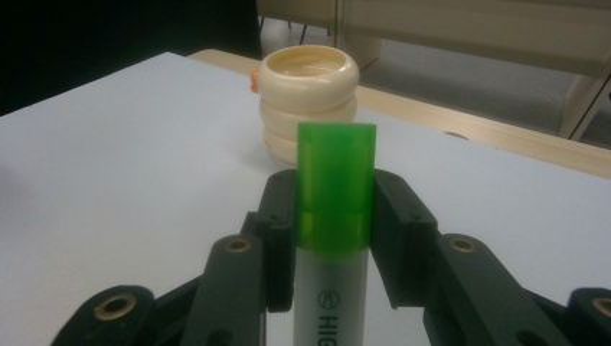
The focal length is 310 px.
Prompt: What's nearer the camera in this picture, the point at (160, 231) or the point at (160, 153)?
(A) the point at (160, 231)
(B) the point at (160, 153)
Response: (A)

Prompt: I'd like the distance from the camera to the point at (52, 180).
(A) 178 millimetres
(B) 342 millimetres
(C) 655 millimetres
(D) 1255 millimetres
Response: (B)

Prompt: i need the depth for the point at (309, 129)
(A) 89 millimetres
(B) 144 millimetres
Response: (A)

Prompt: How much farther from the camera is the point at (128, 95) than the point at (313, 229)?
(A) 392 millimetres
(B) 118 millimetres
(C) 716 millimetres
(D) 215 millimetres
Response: (A)

